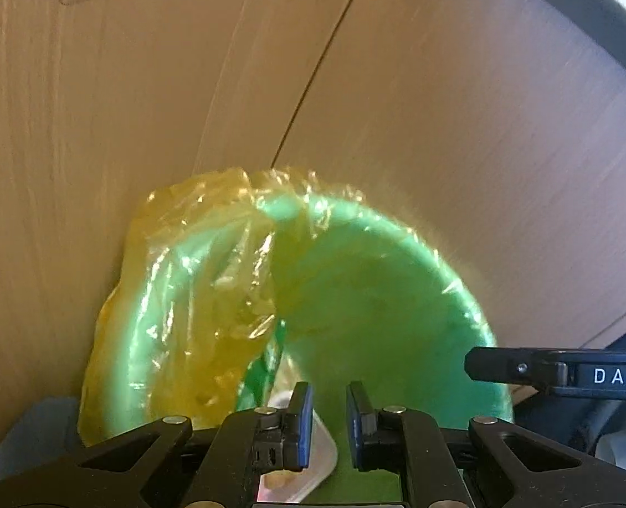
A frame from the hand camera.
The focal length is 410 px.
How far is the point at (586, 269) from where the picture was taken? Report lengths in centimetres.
27.4 cm
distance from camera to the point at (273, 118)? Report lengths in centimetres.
29.1 cm
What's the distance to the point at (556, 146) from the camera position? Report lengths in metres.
0.237 m
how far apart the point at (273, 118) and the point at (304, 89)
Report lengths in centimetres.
3.2 cm
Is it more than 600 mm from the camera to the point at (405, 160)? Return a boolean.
false
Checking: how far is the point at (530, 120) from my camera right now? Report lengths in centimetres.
23.4 cm
